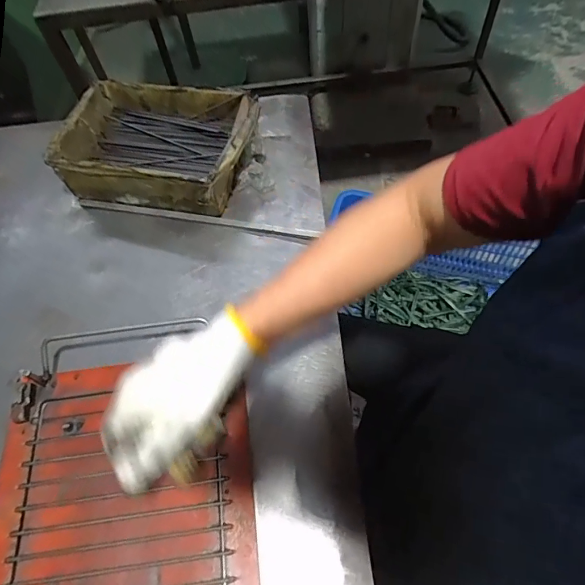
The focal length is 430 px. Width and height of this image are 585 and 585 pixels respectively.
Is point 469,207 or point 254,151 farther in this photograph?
point 254,151

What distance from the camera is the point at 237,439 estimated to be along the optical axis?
42.9 cm

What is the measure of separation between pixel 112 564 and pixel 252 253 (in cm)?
35.4

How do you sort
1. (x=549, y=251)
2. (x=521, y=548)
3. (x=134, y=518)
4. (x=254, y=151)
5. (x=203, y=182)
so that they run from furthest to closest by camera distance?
1. (x=254, y=151)
2. (x=203, y=182)
3. (x=134, y=518)
4. (x=549, y=251)
5. (x=521, y=548)

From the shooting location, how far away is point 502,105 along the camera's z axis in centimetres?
158.3

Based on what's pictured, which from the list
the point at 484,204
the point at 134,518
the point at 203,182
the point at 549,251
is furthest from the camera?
the point at 203,182

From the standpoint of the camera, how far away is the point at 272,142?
0.640 meters

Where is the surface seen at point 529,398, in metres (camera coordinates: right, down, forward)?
(0.141, 0.063, 0.256)

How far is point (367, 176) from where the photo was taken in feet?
5.007

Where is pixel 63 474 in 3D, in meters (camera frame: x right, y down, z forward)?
(-0.219, 0.174, 0.411)

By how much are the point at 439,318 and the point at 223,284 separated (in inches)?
32.20

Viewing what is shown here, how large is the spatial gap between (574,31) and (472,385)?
80.59 inches

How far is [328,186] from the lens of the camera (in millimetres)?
1498

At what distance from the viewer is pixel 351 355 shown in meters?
0.619

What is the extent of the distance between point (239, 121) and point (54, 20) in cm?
39.2

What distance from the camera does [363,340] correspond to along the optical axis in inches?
24.62

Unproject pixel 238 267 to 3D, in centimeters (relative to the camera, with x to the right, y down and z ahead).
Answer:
(-6.8, -3.1, 54.3)

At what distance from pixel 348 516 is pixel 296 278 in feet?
0.762

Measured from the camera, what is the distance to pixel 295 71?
2.033m

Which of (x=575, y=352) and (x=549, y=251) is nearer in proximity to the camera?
(x=575, y=352)

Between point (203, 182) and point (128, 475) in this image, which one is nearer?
point (128, 475)

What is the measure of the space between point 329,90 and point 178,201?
123.2 cm

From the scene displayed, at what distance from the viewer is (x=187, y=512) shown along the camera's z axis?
39.4 cm
